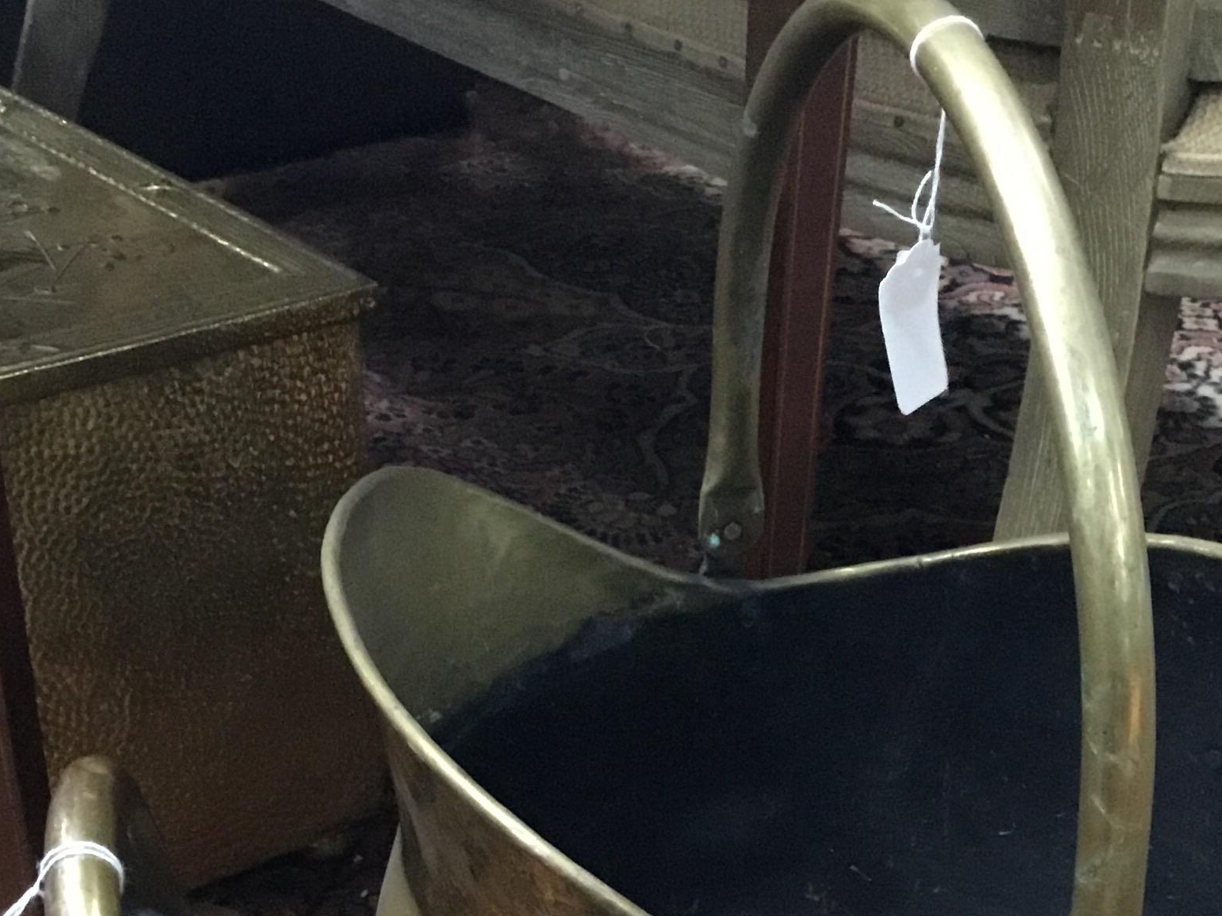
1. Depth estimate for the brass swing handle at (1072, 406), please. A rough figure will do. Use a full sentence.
From the viewpoint of this photo, the brass swing handle at (1072, 406) is 0.9m away.
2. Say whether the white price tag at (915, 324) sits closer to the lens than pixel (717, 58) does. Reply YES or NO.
YES
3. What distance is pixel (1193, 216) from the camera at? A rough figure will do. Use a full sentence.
Along the camera's viewing axis, pixel (1193, 216) is 1.2m out.
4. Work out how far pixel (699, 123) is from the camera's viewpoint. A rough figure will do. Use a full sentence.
In this image, the depth of pixel (699, 123) is roughly 1.4m.
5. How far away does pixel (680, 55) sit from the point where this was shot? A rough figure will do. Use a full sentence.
Along the camera's viewing axis, pixel (680, 55) is 1.4m out.
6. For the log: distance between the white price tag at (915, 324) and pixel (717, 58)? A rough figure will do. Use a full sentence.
As the crow flies, the white price tag at (915, 324) to pixel (717, 58) is 0.4m.
